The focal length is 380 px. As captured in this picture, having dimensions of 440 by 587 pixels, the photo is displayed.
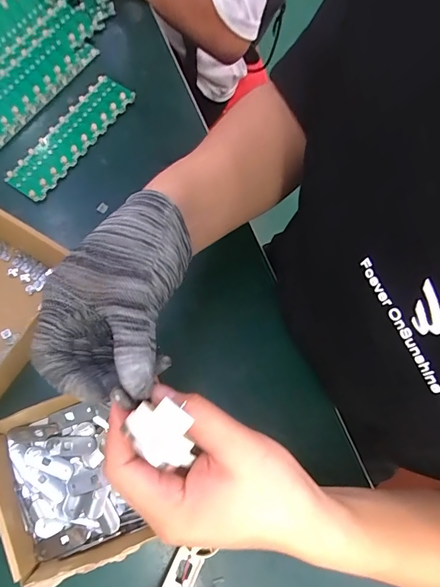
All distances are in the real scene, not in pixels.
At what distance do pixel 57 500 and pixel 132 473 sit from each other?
0.579 ft

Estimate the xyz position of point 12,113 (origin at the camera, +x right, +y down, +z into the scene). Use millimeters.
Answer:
(-245, -194, 463)

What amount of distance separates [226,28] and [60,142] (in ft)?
0.90

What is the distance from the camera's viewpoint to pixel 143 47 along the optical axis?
1.856 feet

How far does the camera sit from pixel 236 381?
0.39m

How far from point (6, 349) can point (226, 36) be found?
494 mm

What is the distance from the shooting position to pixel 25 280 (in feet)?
1.28

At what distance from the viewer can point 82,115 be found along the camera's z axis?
1.616 feet

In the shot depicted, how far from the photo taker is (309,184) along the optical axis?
364 millimetres

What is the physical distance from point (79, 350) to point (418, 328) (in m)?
0.23

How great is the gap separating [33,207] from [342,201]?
32.0 centimetres

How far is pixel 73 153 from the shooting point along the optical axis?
465mm

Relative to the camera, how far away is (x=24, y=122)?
471mm

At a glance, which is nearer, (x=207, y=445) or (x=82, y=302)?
(x=207, y=445)

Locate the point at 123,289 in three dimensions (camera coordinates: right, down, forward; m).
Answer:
(-0.061, 0.002, 0.231)

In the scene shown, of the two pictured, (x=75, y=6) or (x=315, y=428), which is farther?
(x=75, y=6)

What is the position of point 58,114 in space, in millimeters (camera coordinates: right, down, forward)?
(-198, -198, 485)

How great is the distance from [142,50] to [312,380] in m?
0.47

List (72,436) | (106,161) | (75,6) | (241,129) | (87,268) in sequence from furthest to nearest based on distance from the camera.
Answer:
(75,6), (106,161), (241,129), (72,436), (87,268)

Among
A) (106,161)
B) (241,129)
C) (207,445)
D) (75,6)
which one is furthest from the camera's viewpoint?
(75,6)

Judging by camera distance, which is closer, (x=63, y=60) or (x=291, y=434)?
(x=291, y=434)

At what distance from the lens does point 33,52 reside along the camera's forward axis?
1.616 ft

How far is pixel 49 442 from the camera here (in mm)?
321
